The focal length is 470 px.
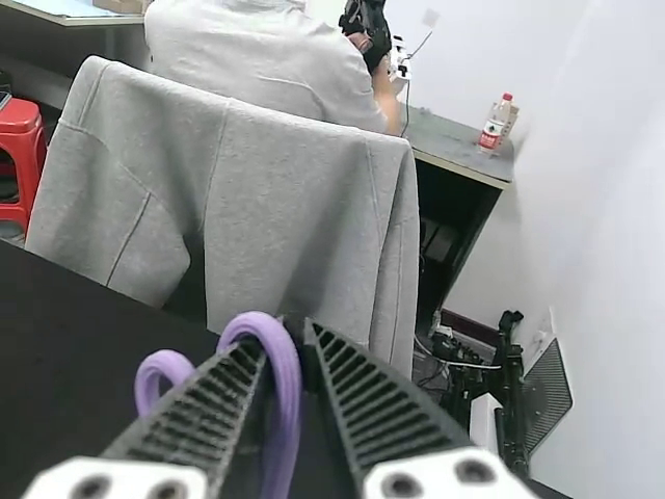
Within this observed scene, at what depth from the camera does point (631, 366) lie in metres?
0.97

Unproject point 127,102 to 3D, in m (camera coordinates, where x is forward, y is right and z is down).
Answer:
(0.599, -0.251, -0.181)

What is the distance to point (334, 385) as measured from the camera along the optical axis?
101 mm

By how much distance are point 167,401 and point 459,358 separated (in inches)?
70.86

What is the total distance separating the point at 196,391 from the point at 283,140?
1.796 feet

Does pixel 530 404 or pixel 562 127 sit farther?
pixel 562 127

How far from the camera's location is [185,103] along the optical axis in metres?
0.60

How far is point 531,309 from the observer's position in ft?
5.58

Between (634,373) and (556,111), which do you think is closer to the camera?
(634,373)

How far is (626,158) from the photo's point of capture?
1.35 metres

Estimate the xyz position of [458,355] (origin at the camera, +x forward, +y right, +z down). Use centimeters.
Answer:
(178.9, 50.5, 41.8)

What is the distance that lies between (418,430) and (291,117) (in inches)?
22.58

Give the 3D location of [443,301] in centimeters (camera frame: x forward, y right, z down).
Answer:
(201.0, 50.3, 24.4)

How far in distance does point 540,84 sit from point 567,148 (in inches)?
11.00

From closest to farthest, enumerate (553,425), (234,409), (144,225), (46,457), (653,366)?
(234,409) → (46,457) → (144,225) → (653,366) → (553,425)

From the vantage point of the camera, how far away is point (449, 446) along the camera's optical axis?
0.275 ft

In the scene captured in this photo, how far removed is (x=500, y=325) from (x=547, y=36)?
107.2cm

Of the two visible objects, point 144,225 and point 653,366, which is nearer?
point 144,225

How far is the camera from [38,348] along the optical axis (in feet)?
1.61

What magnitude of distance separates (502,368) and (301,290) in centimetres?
111.5

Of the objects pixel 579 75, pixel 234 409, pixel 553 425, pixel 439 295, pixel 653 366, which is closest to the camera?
pixel 234 409

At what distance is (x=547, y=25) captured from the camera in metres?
1.64

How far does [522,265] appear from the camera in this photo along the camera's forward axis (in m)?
1.81
